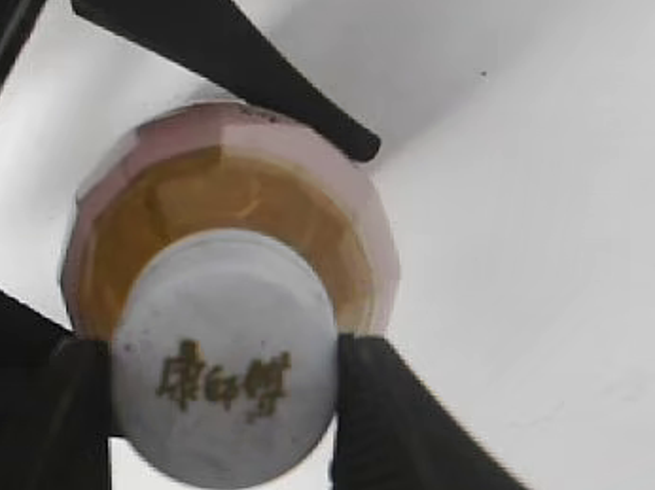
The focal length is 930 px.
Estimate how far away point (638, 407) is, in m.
0.34
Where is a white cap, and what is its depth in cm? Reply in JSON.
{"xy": [224, 339], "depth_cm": 10.4}
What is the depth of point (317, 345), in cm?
10.5
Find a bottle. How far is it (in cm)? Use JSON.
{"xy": [233, 245], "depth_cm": 11.0}
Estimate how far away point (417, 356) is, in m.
0.34
